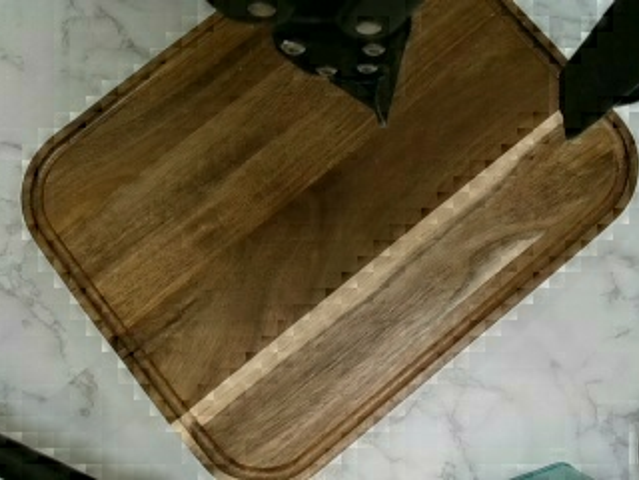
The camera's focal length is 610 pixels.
* **distance camera to the wooden tray near (326, 249) (cm):** 44.9
* **pixel (522, 307) depth (from camera) (cm):** 44.5
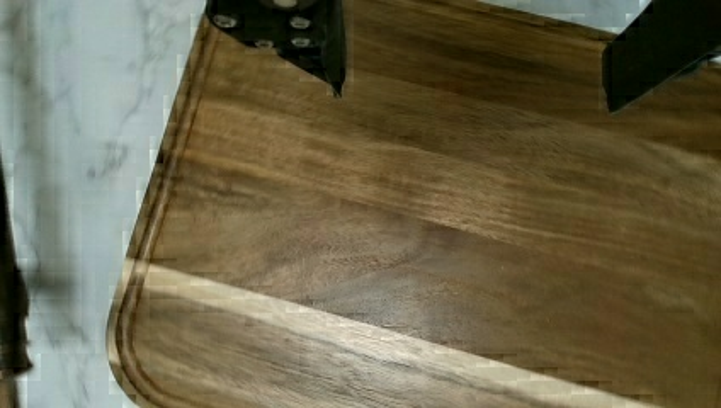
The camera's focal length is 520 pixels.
* **distance camera to the wooden tray near (425, 237) (cm):** 33.4
* **pixel (638, 162) depth (from camera) (cm):** 33.7
